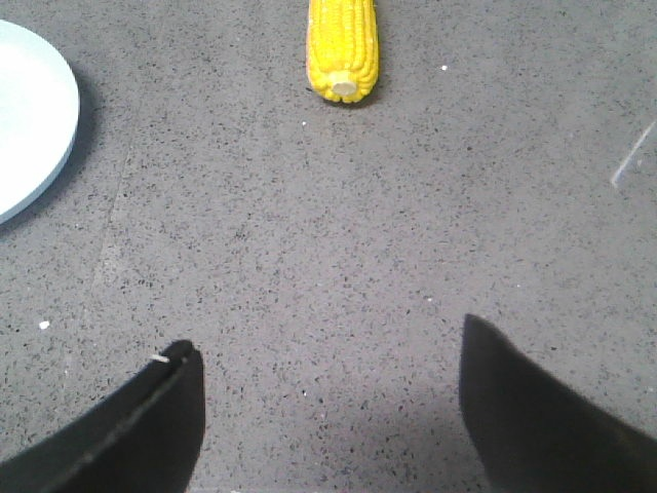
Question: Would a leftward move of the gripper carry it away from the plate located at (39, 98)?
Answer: No

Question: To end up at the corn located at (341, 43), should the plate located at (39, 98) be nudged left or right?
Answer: Right

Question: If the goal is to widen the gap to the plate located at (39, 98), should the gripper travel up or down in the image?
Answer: Down

